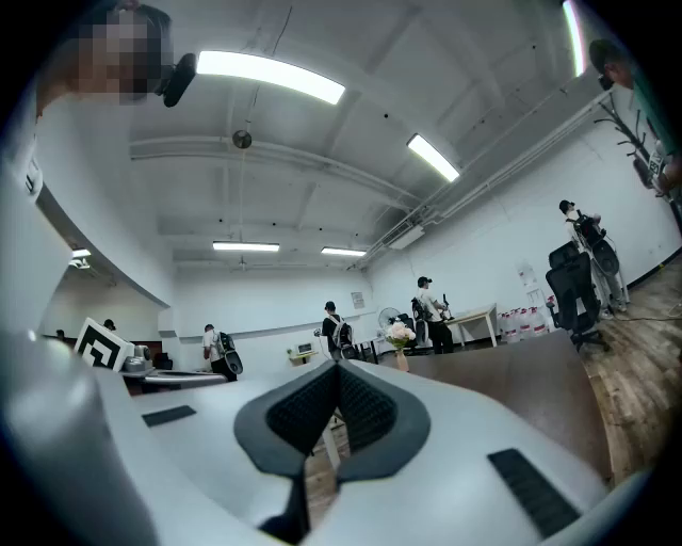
vase position in the image:
x=403, y=362
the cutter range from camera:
No cutter visible.
depth at the spot at x=296, y=295:
13 feet.
